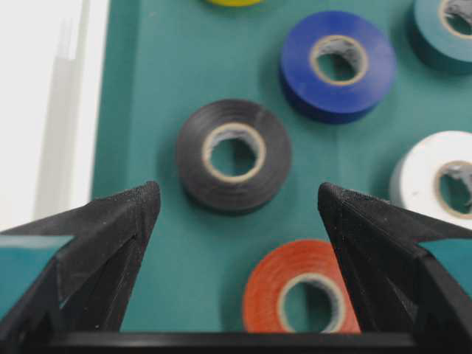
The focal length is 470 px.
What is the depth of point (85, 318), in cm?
12.4
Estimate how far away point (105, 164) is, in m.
0.294
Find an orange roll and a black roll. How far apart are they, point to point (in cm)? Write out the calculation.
Orange roll: pixel (265, 294), depth ≈ 25.9 cm
Black roll: pixel (195, 158), depth ≈ 28.0 cm
Difference across the image ≈ 8.5 cm
Depth difference = 28.0 - 25.9 = 2.1 cm
Straight-line distance = sqrt(difference across the image^2 + depth difference^2) = sqrt(8.5^2 + 2.1^2) = 8.8 cm
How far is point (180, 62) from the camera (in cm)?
32.0
